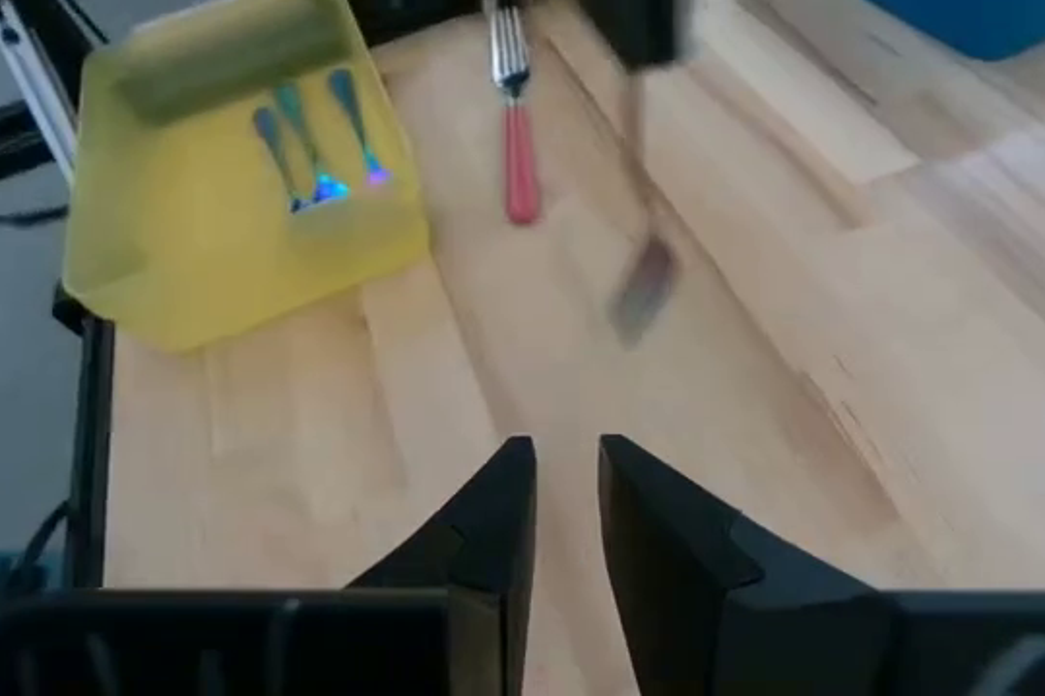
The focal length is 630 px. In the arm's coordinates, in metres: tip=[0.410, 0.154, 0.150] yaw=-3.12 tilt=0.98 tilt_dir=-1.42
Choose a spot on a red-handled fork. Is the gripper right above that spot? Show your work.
Red-handled fork: pixel (510, 63)
Going straight down, the gripper lands at: (620, 638)
Error right in the picture: about -0.041 m
Error up in the picture: about 0.387 m
Picture right, in the arm's axes = (cos(yaw), sin(yaw)) = (cos(-3.12), sin(-3.12)) = (-1.000, -0.022)
Picture up, in the arm's axes = (-sin(yaw), cos(yaw)) = (0.022, -1.000)
Move = error right * picture right + error up * picture up = -0.041 * (-1.000, -0.022) + 0.387 * (0.022, -1.000) = (0.050, -0.386) m
New position = tip + move = (0.410, 0.154) + (0.050, -0.386) = (0.460, -0.232) m
Length of the move = sqrt(0.050^2 + (-0.386)^2) = 0.389 m
Lined up (within 0.02 m)? 0.389 >= 0.02, so no
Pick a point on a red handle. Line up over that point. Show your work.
Red handle: pixel (520, 152)
Going straight down, the gripper lands at: (620, 638)
Error right in the picture: about -0.035 m
Error up in the picture: about 0.284 m
Picture right, in the arm's axes = (cos(yaw), sin(yaw)) = (cos(-3.12), sin(-3.12)) = (-1.000, -0.022)
Picture up, in the arm's axes = (-sin(yaw), cos(yaw)) = (0.022, -1.000)
Move = error right * picture right + error up * picture up = -0.035 * (-1.000, -0.022) + 0.284 * (0.022, -1.000) = (0.041, -0.283) m
New position = tip + move = (0.410, 0.154) + (0.041, -0.283) = (0.451, -0.129) m
Length of the move = sqrt(0.041^2 + (-0.283)^2) = 0.286 m
Lined up already (within 0.02 m)? 0.286 >= 0.02, so no
